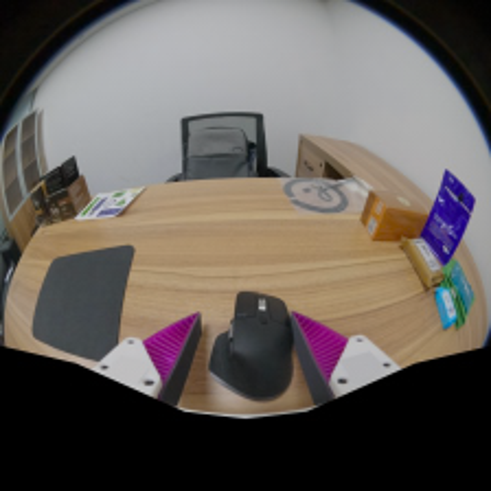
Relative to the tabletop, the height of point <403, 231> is three centimetres.
